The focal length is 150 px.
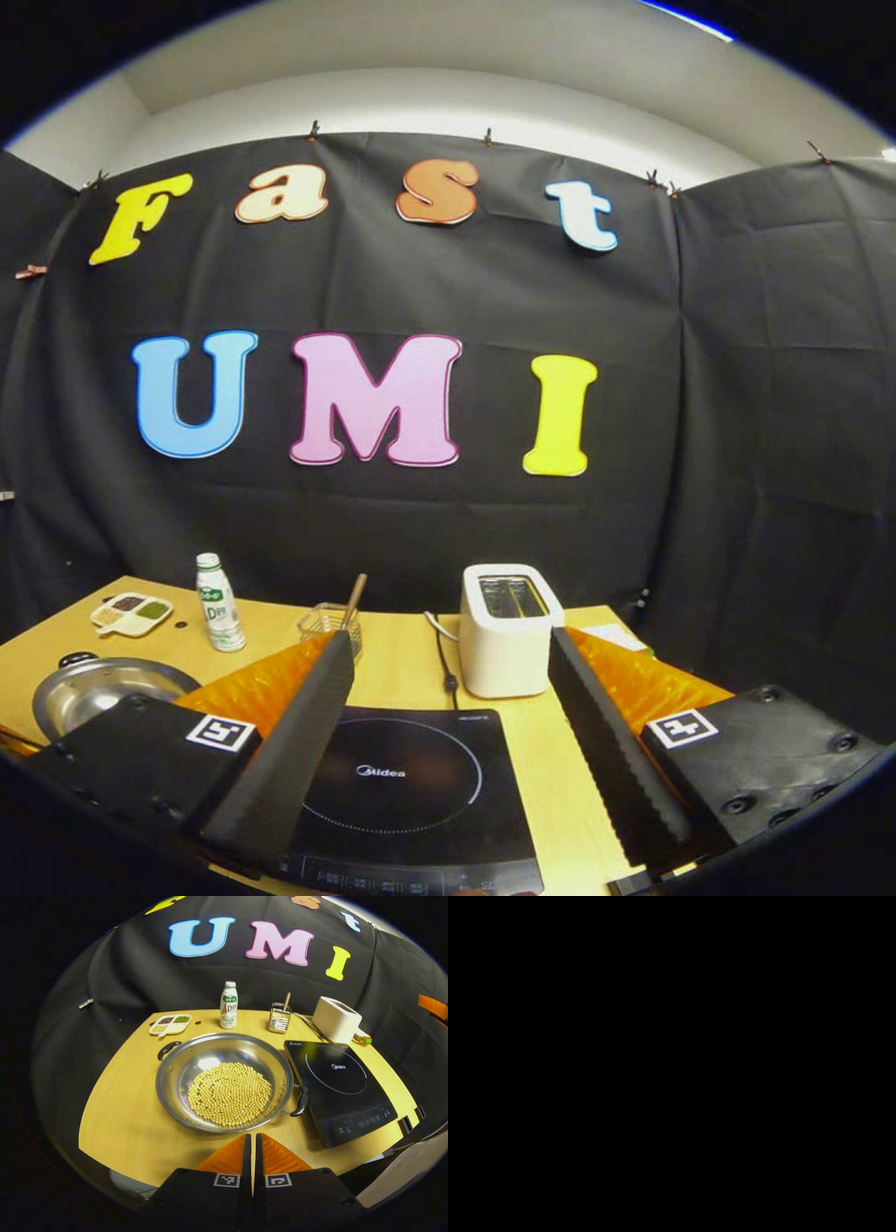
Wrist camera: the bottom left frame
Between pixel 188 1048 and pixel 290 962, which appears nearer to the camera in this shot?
pixel 188 1048

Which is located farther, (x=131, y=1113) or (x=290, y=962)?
(x=290, y=962)

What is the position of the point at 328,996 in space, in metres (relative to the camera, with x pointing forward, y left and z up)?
(0.706, -0.651, 0.514)

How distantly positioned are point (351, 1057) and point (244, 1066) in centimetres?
34.2

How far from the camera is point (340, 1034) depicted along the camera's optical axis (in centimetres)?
44.5

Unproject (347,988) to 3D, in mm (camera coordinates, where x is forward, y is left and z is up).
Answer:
(629, -797, 614)

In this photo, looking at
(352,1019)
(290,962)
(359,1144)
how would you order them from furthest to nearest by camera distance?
(290,962), (352,1019), (359,1144)

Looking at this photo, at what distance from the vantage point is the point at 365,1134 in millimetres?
159

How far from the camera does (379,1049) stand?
0.61m

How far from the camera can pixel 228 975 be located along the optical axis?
654 millimetres

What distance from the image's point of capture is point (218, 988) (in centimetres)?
70.8

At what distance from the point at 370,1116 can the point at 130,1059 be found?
0.70m

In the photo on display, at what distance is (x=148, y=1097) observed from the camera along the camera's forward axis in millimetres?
327

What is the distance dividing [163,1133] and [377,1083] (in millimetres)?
562

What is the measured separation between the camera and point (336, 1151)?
187 mm

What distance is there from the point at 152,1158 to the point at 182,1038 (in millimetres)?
443

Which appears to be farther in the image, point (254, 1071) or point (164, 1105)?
point (254, 1071)

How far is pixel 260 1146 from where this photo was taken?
0.372 ft

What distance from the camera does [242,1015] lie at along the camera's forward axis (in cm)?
67.9

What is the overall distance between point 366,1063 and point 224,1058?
1.833 ft

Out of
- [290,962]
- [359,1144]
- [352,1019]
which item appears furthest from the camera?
[290,962]

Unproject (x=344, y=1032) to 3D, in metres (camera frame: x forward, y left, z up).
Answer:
(0.431, -0.462, 0.147)

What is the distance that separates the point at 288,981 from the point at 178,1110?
0.86m
